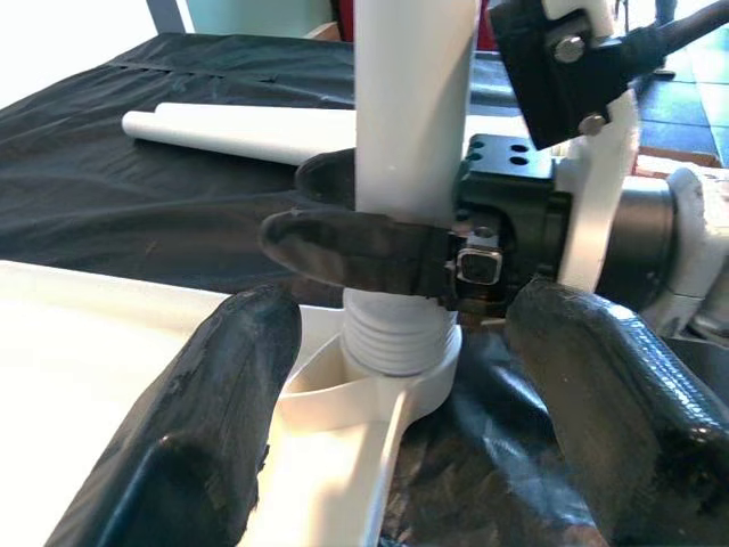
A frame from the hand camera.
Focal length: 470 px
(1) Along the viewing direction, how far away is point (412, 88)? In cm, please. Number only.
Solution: 12.2
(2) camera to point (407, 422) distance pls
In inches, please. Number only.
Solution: 7.2
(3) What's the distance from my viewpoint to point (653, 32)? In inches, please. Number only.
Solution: 3.9
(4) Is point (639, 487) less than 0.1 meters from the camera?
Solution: Yes.
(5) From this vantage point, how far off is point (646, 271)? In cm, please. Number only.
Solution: 13.6
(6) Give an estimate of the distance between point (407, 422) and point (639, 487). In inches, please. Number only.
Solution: 5.0
